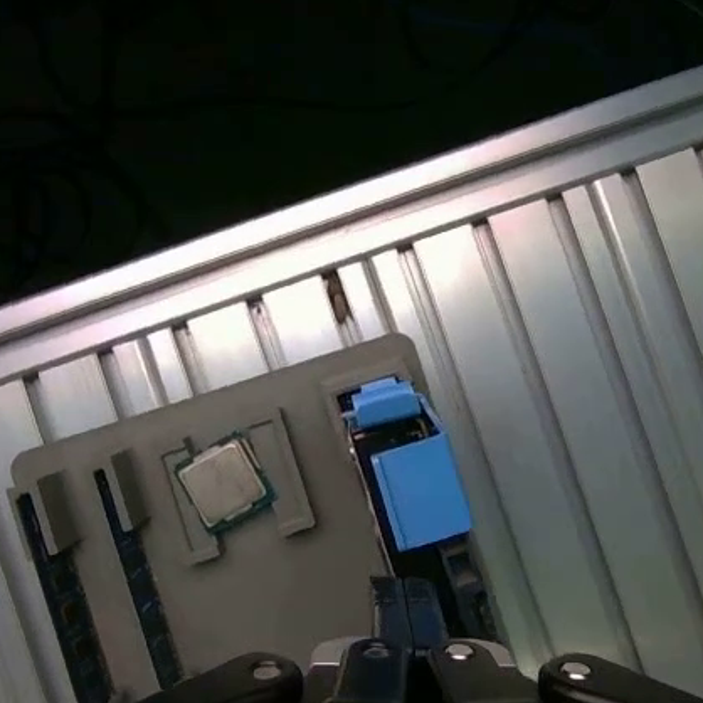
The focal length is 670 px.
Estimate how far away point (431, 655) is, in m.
0.11
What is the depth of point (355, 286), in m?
0.34
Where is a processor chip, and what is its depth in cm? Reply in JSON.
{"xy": [224, 486], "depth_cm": 31.1}
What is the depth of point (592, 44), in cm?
115.2
